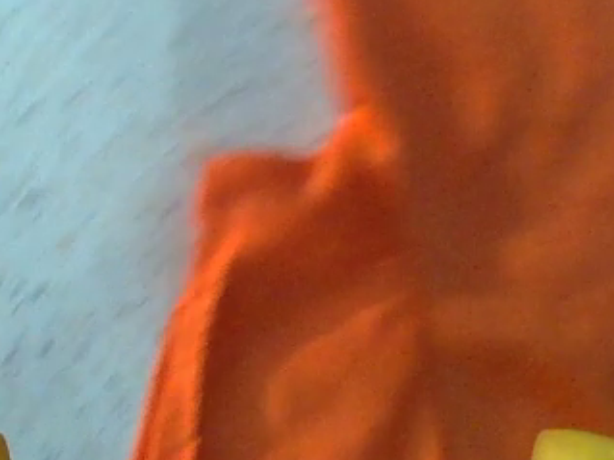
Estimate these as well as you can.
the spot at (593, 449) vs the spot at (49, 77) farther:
The spot at (49, 77).
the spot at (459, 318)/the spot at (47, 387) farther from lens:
The spot at (459, 318).
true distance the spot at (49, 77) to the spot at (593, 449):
18.6 cm.
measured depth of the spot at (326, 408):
26.1 cm.
